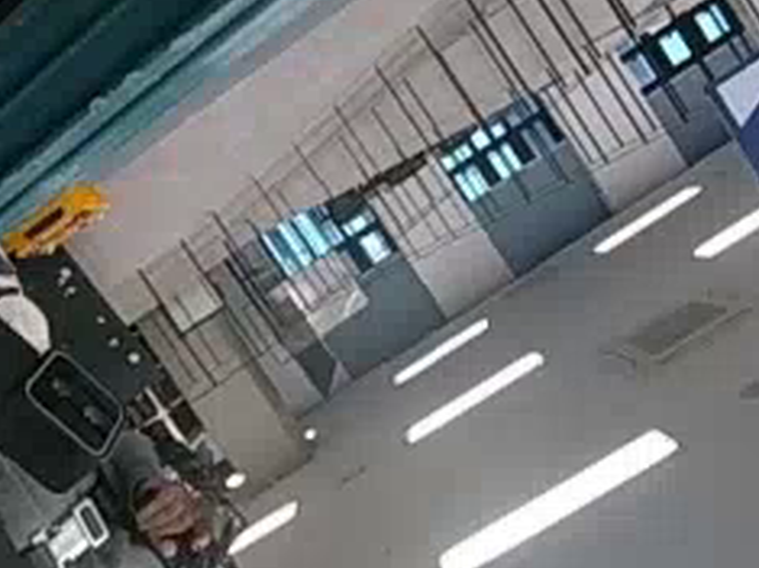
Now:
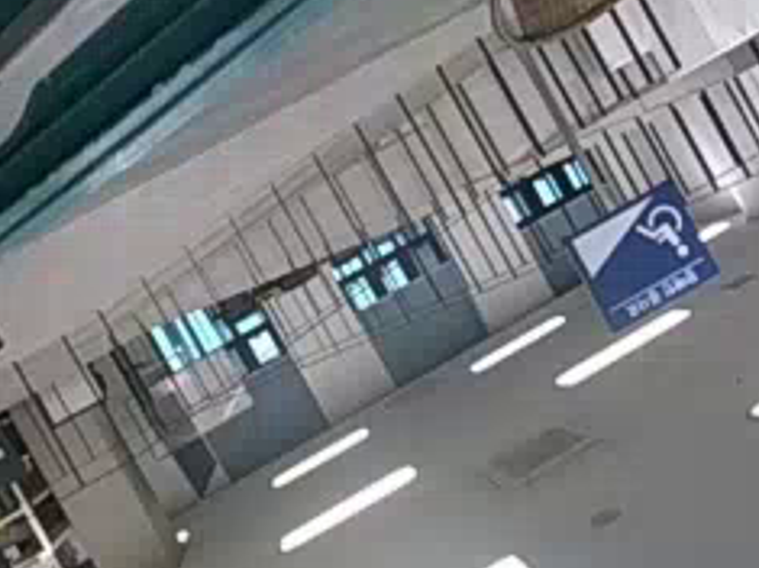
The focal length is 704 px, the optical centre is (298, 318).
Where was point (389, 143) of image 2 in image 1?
[498, 7]
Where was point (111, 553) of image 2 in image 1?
[246, 450]
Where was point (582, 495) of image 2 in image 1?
[731, 367]
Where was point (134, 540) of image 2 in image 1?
[265, 437]
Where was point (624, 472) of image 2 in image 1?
out of view
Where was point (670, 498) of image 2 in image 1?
out of view
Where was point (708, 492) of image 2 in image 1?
out of view
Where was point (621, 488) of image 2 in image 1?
out of view
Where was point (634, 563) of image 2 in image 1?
out of view
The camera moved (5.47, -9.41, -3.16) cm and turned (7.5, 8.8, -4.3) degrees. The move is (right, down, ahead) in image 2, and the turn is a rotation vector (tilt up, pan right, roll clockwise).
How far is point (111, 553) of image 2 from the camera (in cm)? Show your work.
Match in image 1: (246, 450)
Lens distortion: small
Corrected for the turn = (246, 450) rotated by (-7.5, -8.8, 4.3) degrees = (117, 544)
Disparity in y = 544 − 553 = -9 px, too small to triangulate
Estimated depth ≈ 648.8 cm
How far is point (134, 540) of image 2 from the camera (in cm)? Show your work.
Match in image 1: (265, 437)
Lens distortion: small
Corrected for the turn = (265, 437) rotated by (-7.5, -8.8, 4.3) degrees = (139, 531)
Disparity in y = 531 − 540 = -9 px, too small to triangulate
Estimated depth ≈ 651.5 cm
